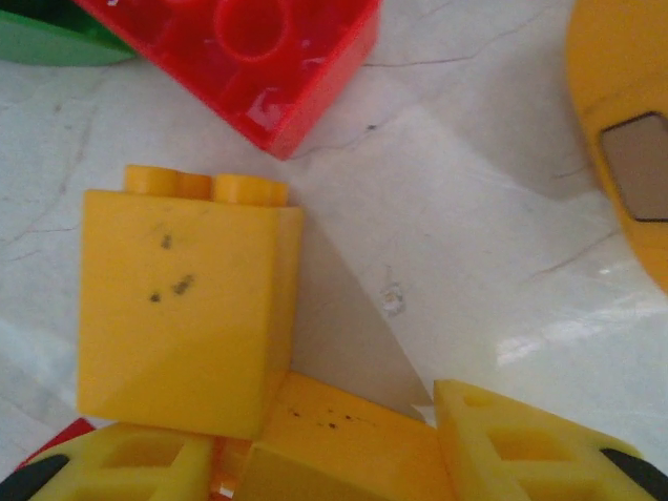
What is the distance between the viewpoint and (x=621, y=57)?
0.067 m

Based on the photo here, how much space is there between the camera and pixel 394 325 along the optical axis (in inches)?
3.75

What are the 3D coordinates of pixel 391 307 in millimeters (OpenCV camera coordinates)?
(13, 13, 95)

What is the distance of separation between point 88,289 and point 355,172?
57 mm

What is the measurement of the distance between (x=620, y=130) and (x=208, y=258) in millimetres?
74

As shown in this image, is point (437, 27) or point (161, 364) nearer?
point (161, 364)

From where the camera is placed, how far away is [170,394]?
0.066 meters

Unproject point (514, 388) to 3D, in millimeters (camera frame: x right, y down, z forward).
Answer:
(42, 32, 95)

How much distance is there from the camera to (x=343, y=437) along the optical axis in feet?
0.253

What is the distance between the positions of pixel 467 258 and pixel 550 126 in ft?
0.108

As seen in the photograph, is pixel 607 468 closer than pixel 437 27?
Yes

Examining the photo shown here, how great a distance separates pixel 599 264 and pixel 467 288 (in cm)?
2.9

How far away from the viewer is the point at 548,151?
89mm

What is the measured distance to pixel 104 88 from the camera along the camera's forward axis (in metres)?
0.093

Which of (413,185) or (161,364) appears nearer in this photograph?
(161,364)

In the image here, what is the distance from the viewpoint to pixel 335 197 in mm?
93

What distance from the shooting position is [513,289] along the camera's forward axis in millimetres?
93

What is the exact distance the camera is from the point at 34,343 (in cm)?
10.2

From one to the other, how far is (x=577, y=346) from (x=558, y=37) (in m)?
0.067

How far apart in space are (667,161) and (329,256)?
63 millimetres

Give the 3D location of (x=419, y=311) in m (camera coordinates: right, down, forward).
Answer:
(0.020, 0.014, 0.095)
